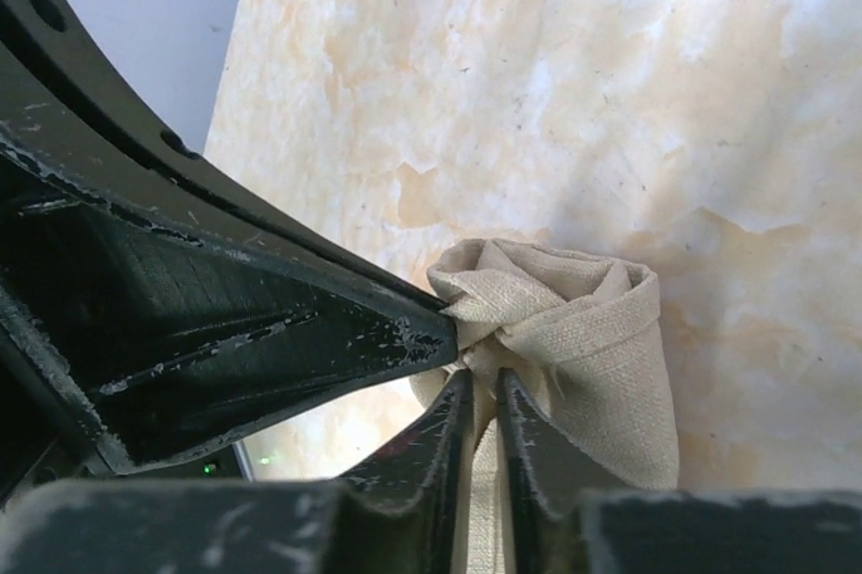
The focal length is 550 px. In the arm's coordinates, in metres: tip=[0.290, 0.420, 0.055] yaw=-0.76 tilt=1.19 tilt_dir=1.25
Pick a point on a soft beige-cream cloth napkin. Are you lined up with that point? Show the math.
Soft beige-cream cloth napkin: pixel (553, 310)
Spot straight below the gripper: (571, 380)
Offset right in the picture ≈ 0.027 m, ignoring height (the point only appears left of the landing spot because of the viewpoint)
Offset up in the picture ≈ 0.016 m
Picture right, in the arm's axes = (cos(yaw), sin(yaw)) = (cos(-0.76), sin(-0.76)) = (0.725, -0.689)
Picture up, in the arm's axes = (-sin(yaw), cos(yaw)) = (0.689, 0.725)
Move = offset right × picture right + offset up × picture up = 0.027 × (0.725, -0.689) + 0.016 × (0.689, 0.725) = (0.031, -0.007) m
Target = tip + move = (0.290, 0.420) + (0.031, -0.007) = (0.321, 0.413) m
Length of the move = √(0.031² + (-0.007)²) = 0.032 m
Lined up (within 0.02 m)? 0.032 ≥ 0.02, so no
